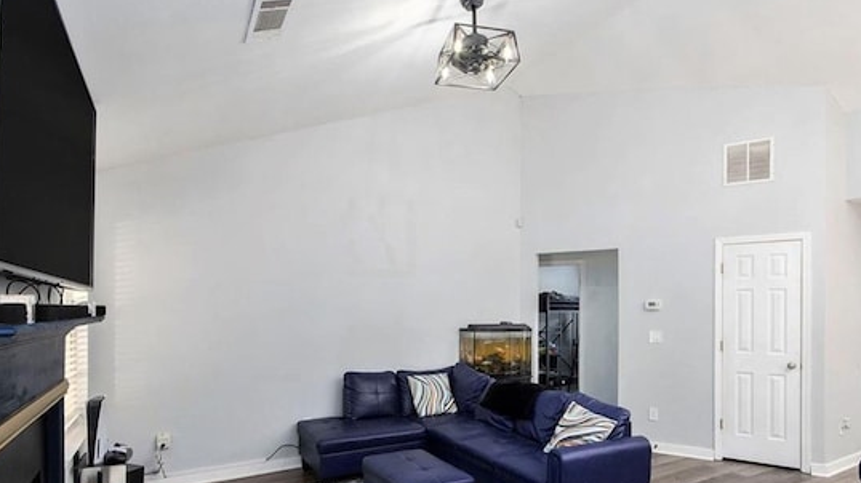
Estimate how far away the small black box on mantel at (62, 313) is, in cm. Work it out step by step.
Edges: (34, 313), (91, 313)
Actual span: about 18.0 cm
Apparent span = 91 - 34 = 57 px
Focal length: about 510 px
Distance from the camera = focal length * actual span / apparent span = 510 * 18.0 / 57 = 161.1 cm
